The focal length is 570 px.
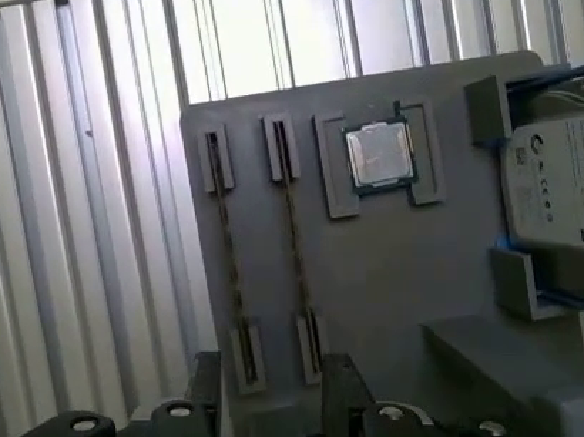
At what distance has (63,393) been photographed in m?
0.316

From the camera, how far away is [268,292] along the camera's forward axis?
12.57 inches

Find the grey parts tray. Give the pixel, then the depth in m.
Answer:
[400,291], 0.328 m

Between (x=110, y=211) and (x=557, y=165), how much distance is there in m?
0.230

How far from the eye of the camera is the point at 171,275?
31.9 cm

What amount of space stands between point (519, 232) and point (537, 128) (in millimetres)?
62

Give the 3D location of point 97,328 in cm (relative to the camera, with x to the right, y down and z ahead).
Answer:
(-11.2, 6.3, 31.6)

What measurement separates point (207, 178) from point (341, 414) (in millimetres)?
187

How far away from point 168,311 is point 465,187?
18.2cm

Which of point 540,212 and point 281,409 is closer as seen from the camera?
point 540,212

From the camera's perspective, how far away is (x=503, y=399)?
0.788ft

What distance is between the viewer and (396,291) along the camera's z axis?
0.328 metres

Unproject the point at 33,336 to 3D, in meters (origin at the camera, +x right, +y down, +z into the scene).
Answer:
(-0.149, 0.068, 0.312)

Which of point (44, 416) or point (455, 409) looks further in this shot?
point (455, 409)

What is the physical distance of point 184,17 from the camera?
0.310 metres

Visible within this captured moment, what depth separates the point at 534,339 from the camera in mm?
340

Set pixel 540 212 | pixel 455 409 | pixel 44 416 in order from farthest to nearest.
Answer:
1. pixel 455 409
2. pixel 44 416
3. pixel 540 212

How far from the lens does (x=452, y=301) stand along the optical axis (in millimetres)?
332
